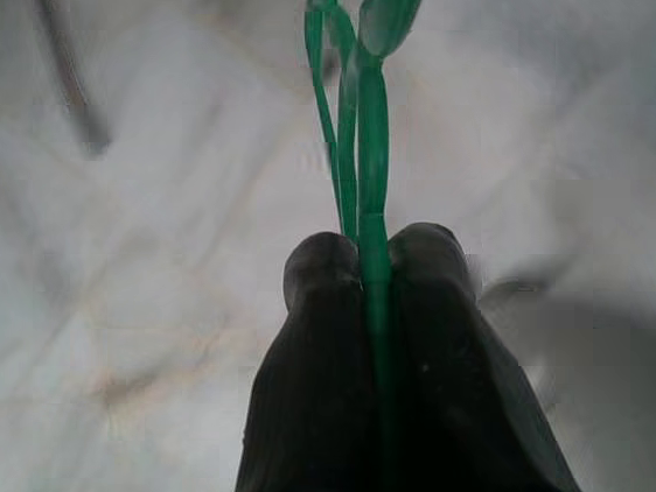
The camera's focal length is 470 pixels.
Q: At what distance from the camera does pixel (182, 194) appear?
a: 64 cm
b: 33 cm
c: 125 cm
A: a
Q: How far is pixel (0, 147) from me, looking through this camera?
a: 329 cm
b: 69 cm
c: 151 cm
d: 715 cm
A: b
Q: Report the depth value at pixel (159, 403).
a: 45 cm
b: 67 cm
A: b
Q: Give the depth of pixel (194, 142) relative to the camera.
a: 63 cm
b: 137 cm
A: a
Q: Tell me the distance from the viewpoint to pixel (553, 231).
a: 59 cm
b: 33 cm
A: a
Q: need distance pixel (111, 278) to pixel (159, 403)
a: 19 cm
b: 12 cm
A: a
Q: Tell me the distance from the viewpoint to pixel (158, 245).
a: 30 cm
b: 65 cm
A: b
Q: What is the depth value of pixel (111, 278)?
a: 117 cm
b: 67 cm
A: b
